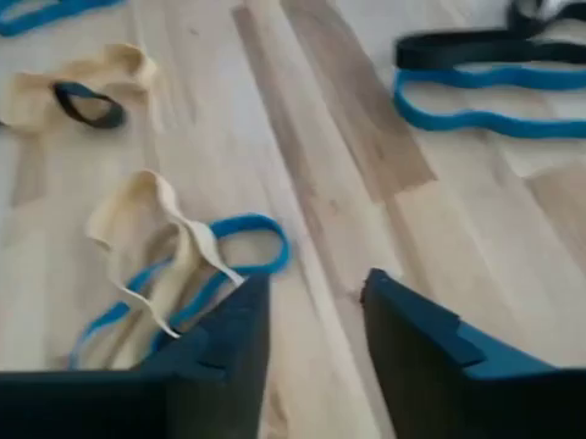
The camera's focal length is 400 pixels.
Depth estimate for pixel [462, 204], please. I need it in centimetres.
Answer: roughly 24.0 centimetres
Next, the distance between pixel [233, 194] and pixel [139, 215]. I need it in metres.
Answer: roughly 0.069 metres
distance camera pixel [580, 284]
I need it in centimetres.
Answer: roughly 21.0 centimetres
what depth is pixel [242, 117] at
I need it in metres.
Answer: roughly 0.297 metres
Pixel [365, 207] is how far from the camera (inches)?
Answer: roughly 9.8 inches
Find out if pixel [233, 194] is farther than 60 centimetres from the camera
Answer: nope
